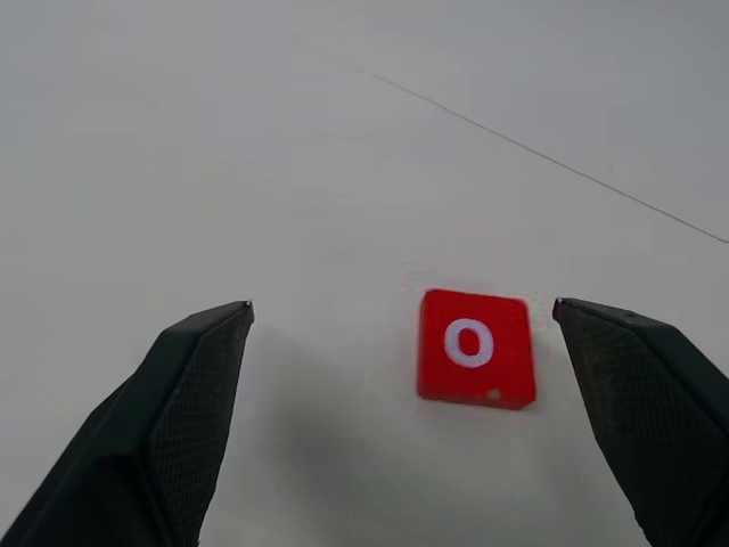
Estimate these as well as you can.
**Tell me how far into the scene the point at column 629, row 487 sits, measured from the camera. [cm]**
7 centimetres.

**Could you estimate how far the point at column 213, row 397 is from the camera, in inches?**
3 inches.

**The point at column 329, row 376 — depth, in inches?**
5 inches.

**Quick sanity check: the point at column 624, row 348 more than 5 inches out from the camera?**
No.

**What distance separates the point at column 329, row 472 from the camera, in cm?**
11 centimetres.

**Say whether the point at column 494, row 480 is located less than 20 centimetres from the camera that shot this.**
Yes.

